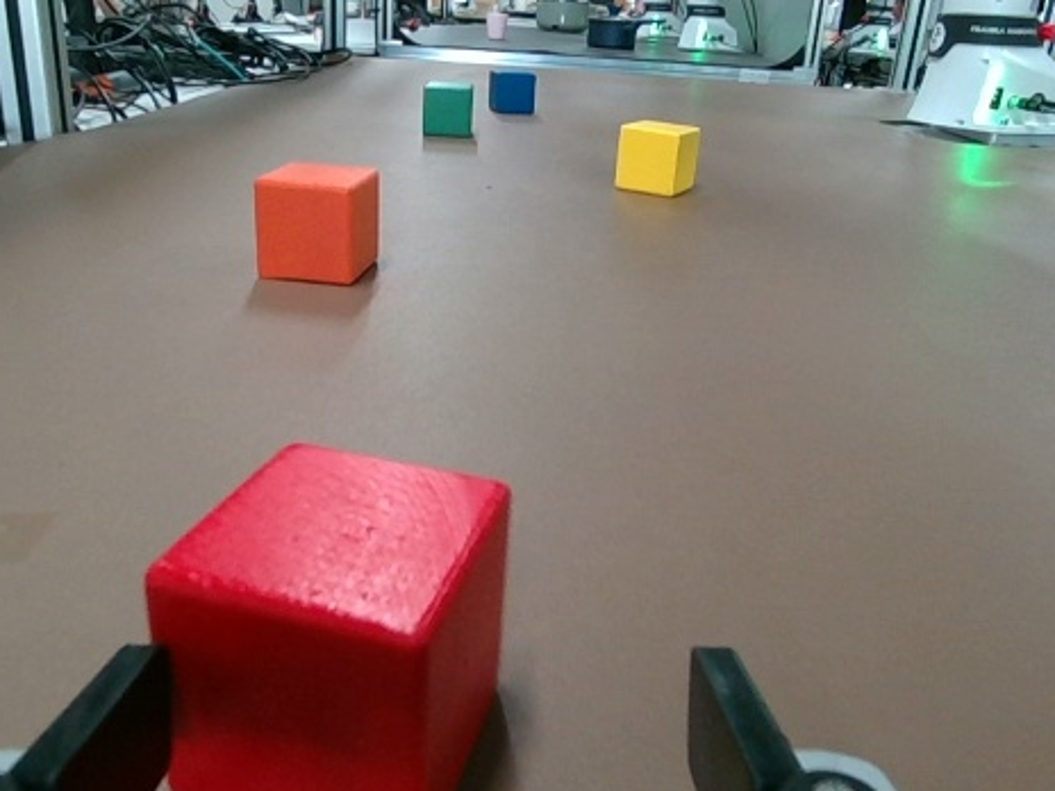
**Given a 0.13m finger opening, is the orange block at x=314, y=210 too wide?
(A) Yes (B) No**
(B) No

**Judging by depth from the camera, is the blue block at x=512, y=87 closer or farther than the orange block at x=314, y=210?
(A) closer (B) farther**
(B) farther

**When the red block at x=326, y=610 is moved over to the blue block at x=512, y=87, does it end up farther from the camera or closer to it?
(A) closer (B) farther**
(B) farther

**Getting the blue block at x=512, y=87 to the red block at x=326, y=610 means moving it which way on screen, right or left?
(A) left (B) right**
(A) left

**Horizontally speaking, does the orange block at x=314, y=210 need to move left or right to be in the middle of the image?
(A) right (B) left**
(A) right

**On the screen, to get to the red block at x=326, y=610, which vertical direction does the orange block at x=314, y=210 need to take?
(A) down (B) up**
(A) down

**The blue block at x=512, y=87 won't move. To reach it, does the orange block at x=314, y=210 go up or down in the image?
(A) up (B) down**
(A) up

